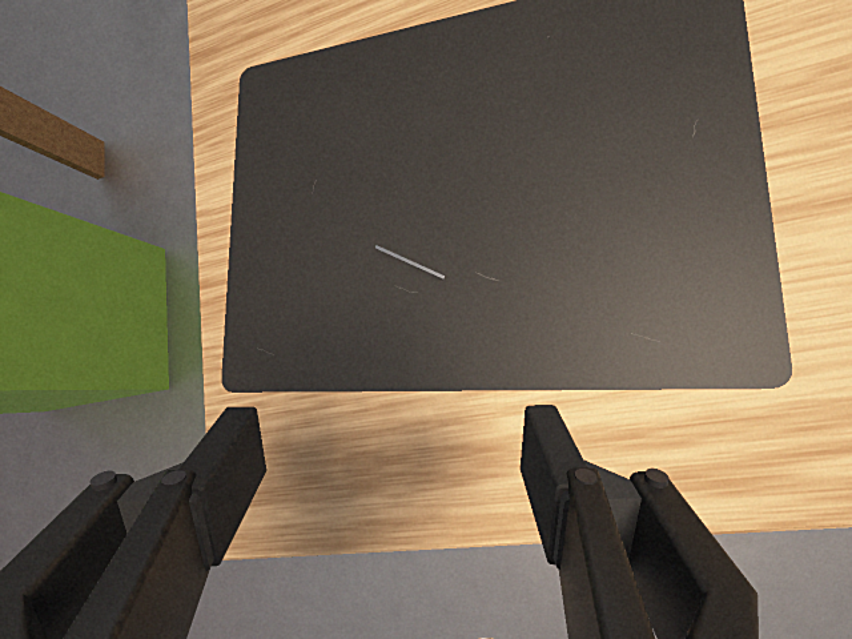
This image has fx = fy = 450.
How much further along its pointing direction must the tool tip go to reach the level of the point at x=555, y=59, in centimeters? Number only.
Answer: 23.2
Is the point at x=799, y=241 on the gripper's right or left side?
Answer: right
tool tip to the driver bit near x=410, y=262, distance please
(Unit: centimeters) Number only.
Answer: 18.9
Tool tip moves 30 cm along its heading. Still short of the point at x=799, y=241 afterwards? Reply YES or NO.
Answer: NO.
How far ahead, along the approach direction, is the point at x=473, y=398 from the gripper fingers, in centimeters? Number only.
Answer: 13.8
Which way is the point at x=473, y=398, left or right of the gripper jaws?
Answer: right
